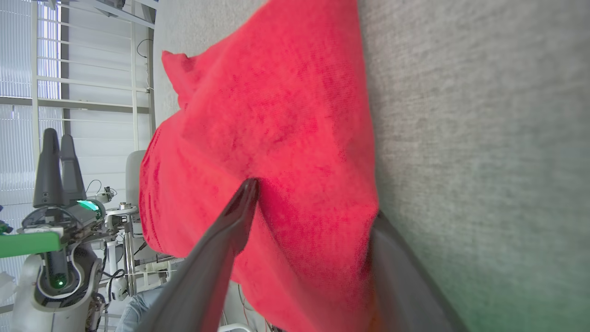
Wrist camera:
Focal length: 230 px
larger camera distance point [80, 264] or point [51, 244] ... point [80, 264]
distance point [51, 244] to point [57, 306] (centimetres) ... 7.6
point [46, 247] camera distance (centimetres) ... 21.5
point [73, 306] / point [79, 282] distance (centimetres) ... 2.6
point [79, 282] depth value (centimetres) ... 24.6
